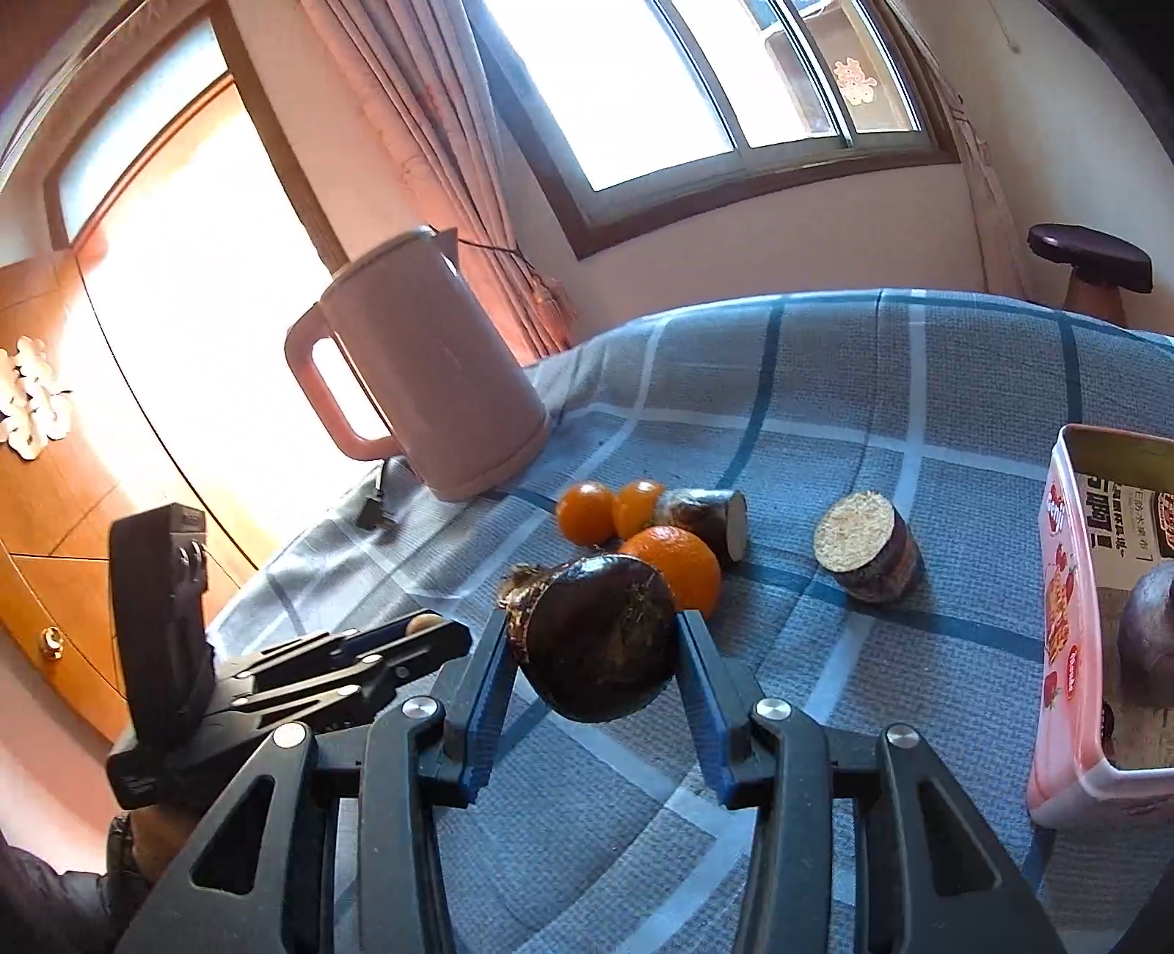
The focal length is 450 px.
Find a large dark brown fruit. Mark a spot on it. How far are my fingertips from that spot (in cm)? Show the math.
Where the fingertips would meet: at (595, 629), depth: about 12.9 cm
Large dark brown fruit: at (593, 624), depth: about 10.0 cm
Forward = object depth - fingertip depth = 10.0 - 12.9 = -2.9 cm
Right of the fingertips: about -0.1 cm
Down from the fingertips: about -1.0 cm
Straight-line distance = sqrt(forward^2 + right^2 + down^2) = sqrt((-2.9)^2 + (-0.1)^2 + (-1.0)^2) = 3.1 cm
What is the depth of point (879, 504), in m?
0.145
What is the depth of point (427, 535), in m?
0.364
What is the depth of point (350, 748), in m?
0.069
